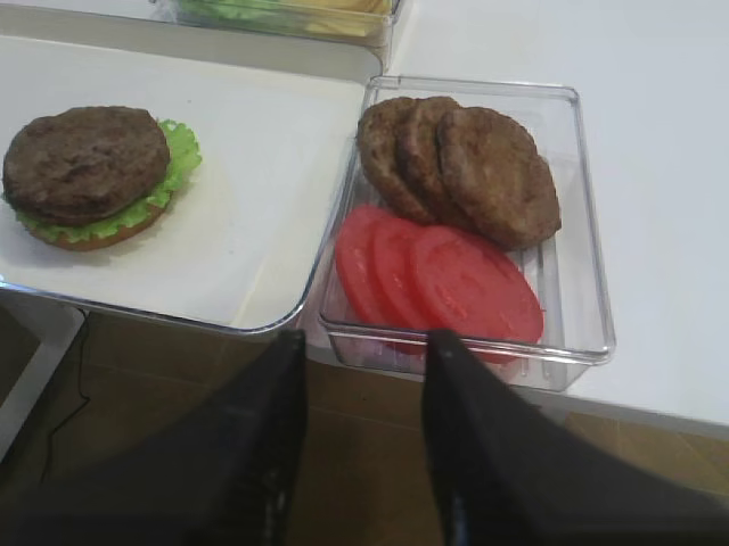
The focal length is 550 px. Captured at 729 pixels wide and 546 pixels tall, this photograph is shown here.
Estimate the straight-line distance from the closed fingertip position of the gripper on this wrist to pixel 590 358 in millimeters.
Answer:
153

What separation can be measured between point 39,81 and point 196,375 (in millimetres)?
832

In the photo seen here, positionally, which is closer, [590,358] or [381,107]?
[590,358]

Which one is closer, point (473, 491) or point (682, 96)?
point (473, 491)

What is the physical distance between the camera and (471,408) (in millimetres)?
83

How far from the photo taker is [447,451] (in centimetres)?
9.8

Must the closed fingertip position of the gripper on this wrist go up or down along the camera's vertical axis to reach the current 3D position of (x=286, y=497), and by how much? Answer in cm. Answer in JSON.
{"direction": "down", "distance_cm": 1.8}

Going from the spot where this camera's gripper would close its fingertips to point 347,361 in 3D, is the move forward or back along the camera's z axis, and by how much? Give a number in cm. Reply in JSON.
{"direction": "forward", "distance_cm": 16.2}

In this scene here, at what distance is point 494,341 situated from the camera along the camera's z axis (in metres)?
0.249

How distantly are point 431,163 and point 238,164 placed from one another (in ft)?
0.477

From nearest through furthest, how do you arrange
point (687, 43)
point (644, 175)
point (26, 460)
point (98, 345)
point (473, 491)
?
point (473, 491), point (644, 175), point (687, 43), point (26, 460), point (98, 345)

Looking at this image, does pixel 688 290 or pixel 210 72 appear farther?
pixel 210 72

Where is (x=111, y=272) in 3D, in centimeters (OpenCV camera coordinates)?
(-14.9, 1.0, 32.5)

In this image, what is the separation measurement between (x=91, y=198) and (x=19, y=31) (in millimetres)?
274

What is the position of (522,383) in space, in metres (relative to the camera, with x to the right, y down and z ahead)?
(0.078, 0.065, 0.282)

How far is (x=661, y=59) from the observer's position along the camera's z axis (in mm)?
453

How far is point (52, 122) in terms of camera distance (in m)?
0.339

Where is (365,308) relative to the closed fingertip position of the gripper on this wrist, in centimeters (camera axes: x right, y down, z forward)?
(-0.1, -0.1, 13.3)

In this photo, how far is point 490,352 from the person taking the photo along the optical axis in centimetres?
25.2

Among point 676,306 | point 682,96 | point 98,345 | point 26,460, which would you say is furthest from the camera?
point 98,345

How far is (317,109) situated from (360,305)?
209mm

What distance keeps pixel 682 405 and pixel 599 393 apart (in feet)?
0.132

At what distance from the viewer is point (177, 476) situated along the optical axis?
62 millimetres

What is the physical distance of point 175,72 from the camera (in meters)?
0.443

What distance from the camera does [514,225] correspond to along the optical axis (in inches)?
11.83

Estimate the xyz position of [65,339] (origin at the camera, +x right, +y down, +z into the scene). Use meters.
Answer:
(-0.643, 0.179, 1.193)

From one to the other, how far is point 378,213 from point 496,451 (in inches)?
9.32
